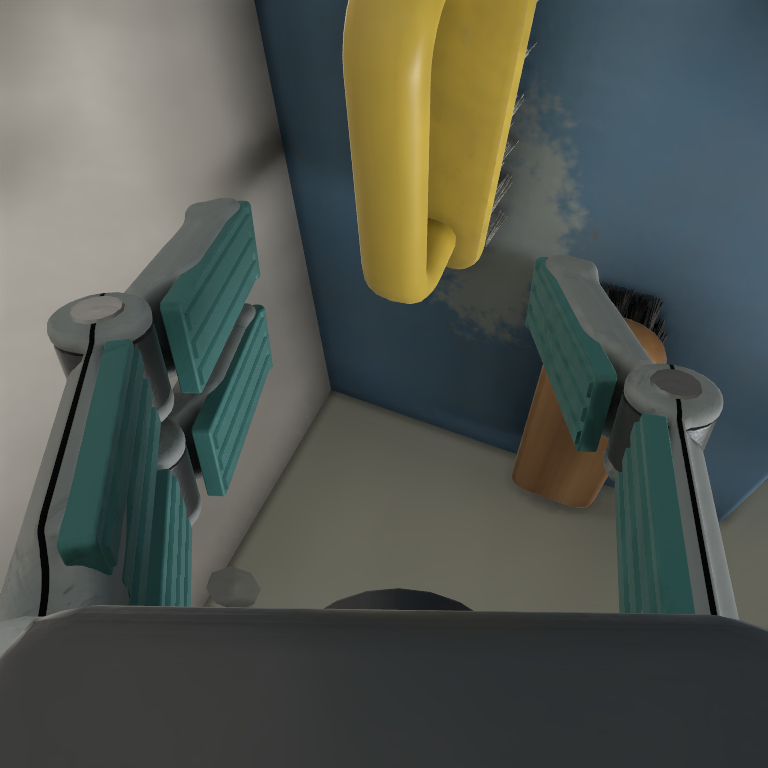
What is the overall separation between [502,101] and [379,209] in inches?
2.29

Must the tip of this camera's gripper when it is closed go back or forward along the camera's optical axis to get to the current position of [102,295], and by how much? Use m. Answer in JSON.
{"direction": "back", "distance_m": 0.037}

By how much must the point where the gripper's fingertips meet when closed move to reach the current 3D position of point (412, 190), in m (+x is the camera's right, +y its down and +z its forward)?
(0.007, -0.051, 0.067)

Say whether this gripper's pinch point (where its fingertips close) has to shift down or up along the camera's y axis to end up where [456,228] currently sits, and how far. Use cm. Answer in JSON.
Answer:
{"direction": "up", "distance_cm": 5.5}

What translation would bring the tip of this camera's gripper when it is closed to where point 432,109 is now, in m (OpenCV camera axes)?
(0.015, -0.089, 0.091)

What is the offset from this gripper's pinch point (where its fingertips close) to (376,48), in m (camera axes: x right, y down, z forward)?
(-0.005, -0.079, 0.033)

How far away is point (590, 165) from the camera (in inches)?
9.98

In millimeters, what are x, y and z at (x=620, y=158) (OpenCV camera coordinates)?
(97, -93, 246)

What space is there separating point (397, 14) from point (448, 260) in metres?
0.13

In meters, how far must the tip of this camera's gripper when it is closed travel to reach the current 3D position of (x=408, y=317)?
0.25

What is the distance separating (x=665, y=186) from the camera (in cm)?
24.7

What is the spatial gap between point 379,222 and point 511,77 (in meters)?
0.07

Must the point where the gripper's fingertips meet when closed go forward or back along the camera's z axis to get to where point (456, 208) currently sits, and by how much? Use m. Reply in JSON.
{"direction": "forward", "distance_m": 0.122}

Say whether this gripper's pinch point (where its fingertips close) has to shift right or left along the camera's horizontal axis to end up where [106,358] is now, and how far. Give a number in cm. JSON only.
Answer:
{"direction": "left", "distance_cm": 4.1}

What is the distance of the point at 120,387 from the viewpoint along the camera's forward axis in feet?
0.25

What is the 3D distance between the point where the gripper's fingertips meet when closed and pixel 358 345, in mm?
299

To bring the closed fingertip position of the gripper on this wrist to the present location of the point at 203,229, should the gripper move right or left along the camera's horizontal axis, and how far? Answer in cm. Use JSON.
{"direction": "left", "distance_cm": 3.8}

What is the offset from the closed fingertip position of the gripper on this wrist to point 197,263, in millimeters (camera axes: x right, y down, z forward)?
(-36, -8, -26)

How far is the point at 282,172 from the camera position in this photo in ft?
1.06

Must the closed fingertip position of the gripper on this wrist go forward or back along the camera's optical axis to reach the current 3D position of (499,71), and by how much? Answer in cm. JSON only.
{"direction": "forward", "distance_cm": 7.0}
